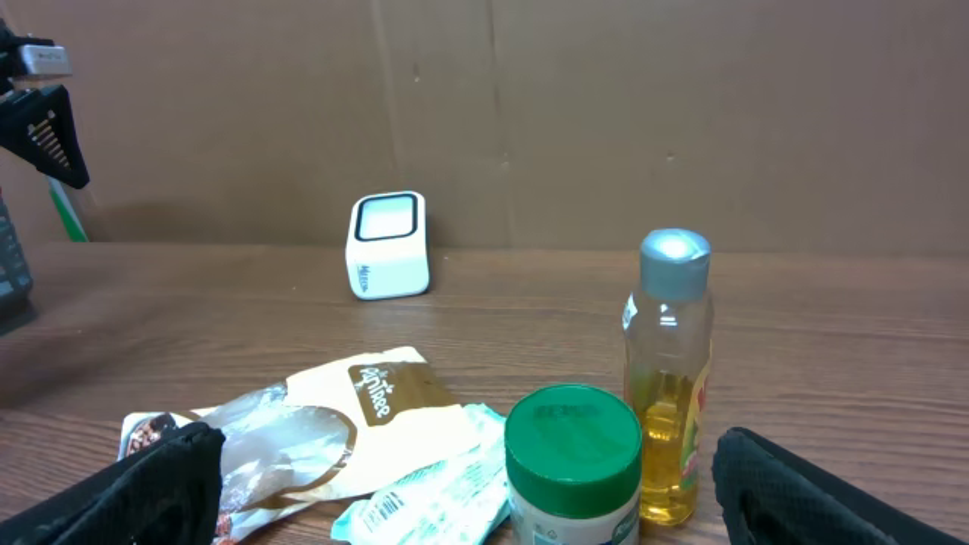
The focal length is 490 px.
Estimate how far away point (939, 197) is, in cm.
49.8
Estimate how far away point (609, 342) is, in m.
0.440
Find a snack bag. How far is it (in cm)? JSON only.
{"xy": [330, 432], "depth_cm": 32.2}
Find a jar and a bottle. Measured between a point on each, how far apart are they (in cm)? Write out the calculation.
Jar: pixel (573, 436), depth ≈ 22.8 cm
Bottle: pixel (668, 317), depth ≈ 22.8 cm
Difference in the image plane ≈ 7.1 cm
Depth difference = 22.8 − 22.8 = 0.0 cm
Total distance = √(difference in the image plane² + depth difference²) = √(7.1² + 0.0²) = 7.1 cm
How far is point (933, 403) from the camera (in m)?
0.337
